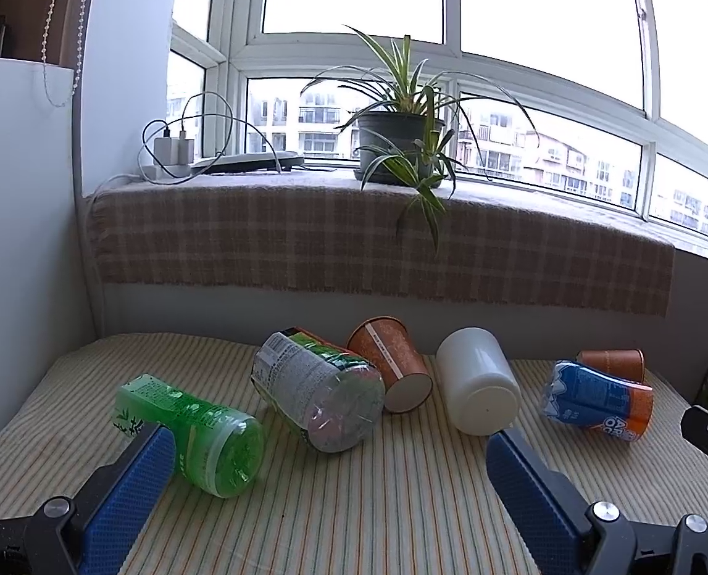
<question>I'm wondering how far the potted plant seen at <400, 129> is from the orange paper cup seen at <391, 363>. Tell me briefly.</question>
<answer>36.3 centimetres</answer>
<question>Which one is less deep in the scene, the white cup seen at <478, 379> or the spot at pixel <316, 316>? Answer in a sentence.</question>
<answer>The white cup seen at <478, 379> sits closer.</answer>
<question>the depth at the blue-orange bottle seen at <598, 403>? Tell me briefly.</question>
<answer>Close to 30.5 centimetres.</answer>
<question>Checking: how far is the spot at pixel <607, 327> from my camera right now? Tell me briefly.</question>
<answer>Somewhere near 50.6 centimetres.</answer>
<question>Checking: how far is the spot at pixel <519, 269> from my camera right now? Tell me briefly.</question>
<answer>Looks like 47.2 centimetres.</answer>
